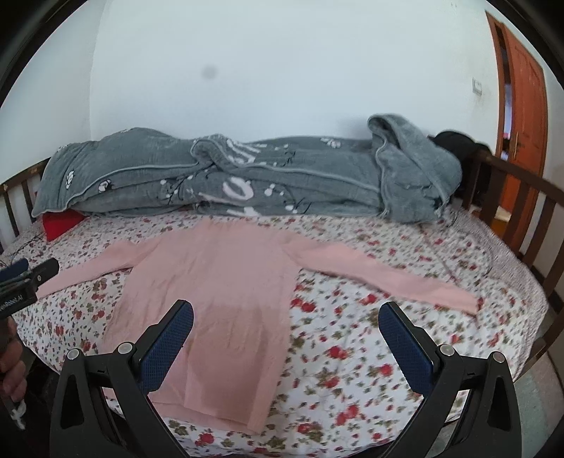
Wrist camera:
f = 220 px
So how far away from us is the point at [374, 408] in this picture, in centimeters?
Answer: 20.9 cm
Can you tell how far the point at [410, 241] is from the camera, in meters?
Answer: 0.535 m
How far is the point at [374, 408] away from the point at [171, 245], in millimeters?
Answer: 553 mm
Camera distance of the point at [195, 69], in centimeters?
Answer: 70.2 cm
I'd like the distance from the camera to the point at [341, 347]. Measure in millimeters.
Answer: 271 mm
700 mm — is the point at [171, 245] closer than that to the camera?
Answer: Yes
